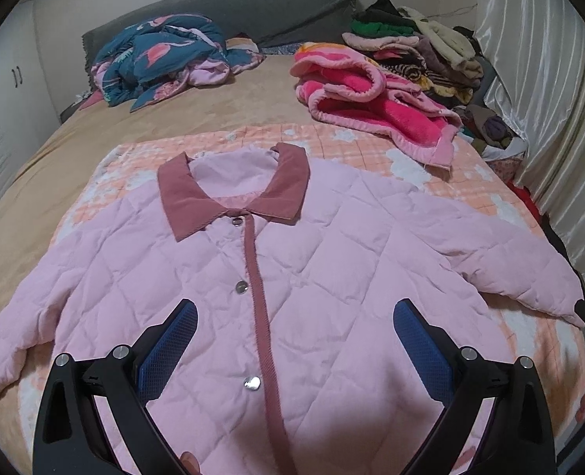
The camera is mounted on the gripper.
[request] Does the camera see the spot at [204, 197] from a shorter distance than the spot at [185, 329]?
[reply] no
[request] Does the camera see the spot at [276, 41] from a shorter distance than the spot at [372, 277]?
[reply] no
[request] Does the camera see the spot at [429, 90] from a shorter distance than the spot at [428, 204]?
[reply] no
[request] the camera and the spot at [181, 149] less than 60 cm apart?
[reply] yes
